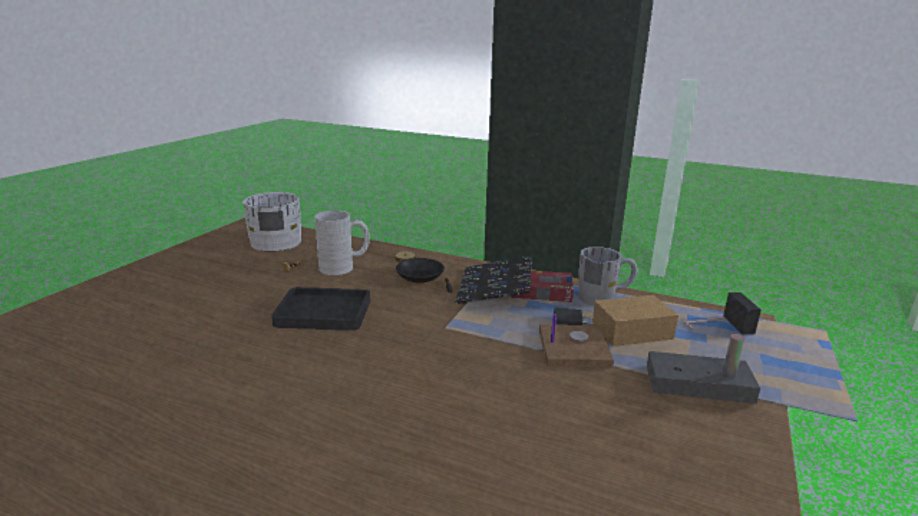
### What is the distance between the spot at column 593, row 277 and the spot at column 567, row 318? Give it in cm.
10.5

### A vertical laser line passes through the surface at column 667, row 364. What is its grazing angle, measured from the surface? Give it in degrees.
89

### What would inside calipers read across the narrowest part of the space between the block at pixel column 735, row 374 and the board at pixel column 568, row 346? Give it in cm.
4.9

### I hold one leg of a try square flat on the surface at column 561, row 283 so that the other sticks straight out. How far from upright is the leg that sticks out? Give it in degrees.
2

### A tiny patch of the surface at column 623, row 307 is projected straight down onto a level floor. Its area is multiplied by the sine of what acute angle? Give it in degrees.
90

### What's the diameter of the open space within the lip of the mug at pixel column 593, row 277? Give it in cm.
6.3

